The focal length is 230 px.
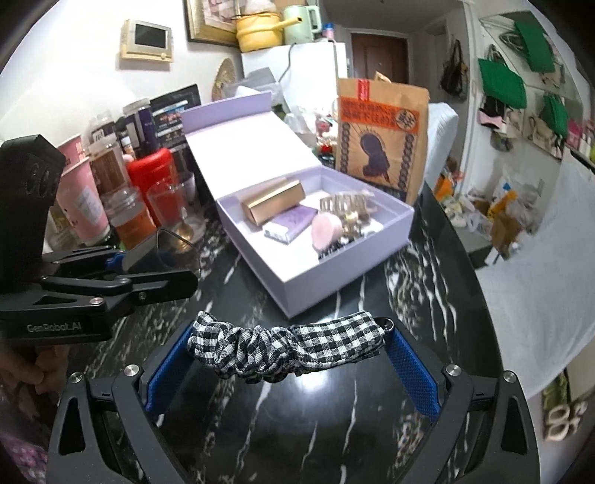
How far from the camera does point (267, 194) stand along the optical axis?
0.363 m

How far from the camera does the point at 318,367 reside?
0.266 ft

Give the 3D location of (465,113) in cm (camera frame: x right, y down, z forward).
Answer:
(150.4, -122.5, 128.4)

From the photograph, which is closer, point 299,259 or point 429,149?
point 299,259

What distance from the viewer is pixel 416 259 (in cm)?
29.7

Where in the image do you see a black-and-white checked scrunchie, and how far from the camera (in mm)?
(286, 347), 83 mm

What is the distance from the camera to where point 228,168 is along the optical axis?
0.388m

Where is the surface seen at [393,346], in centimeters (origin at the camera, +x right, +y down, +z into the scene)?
(4.7, 4.3, 9.4)

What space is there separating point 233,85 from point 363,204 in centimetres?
62.8

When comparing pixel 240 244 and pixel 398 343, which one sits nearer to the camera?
pixel 398 343

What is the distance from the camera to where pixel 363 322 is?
9.1 cm

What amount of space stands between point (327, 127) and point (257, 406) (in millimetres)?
805

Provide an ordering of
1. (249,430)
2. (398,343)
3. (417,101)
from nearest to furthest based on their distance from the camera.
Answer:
1. (398,343)
2. (249,430)
3. (417,101)

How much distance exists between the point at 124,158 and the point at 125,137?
0.073 m

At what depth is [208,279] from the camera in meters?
0.305

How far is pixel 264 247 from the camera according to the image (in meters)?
0.341

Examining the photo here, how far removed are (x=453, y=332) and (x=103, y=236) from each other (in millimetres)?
518

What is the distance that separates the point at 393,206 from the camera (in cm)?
32.1
